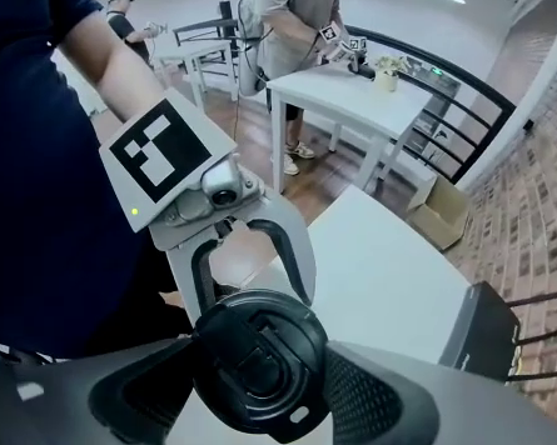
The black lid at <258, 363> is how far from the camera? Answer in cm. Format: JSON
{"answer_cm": 8.6}
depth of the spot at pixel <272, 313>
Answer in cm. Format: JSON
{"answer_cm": 9.7}
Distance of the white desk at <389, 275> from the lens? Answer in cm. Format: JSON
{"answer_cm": 31.6}
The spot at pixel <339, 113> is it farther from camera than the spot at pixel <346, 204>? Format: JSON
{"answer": true}
